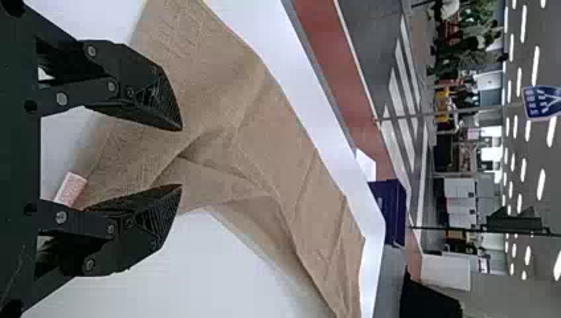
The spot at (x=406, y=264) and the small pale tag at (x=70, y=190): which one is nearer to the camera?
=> The small pale tag at (x=70, y=190)
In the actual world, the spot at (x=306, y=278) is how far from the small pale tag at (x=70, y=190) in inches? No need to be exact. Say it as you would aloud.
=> Seventeen inches
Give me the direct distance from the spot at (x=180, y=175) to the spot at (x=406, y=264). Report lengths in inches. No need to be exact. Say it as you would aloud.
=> Two hundred fifteen inches
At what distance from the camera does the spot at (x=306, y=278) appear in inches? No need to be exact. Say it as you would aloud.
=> Twenty-two inches
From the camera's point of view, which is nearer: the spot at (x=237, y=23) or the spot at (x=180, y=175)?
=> The spot at (x=180, y=175)
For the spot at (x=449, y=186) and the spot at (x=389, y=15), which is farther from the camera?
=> The spot at (x=449, y=186)
